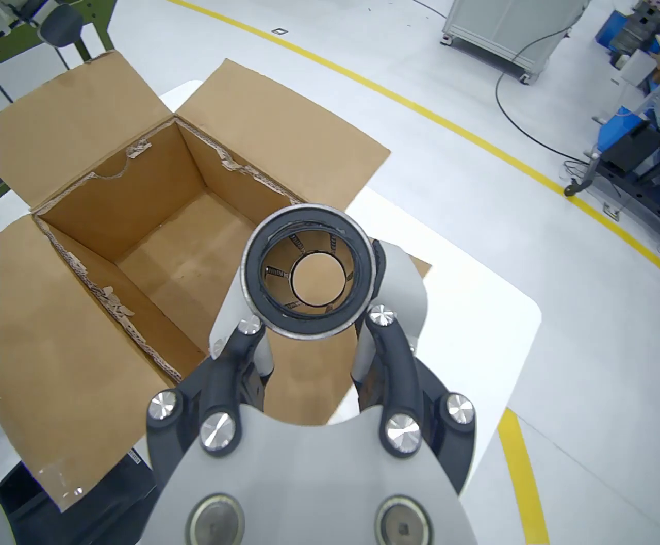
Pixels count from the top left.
> What's the spatial distance between the plain brown cardboard box at (77, 134) and the pale grey floor at (464, 61)?
279.1 cm
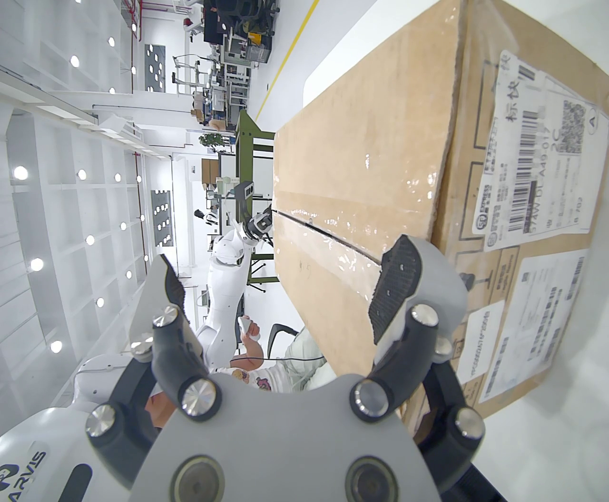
> What's the spatial distance between the spot at (91, 35) and the box at (361, 157)?
698.4 cm
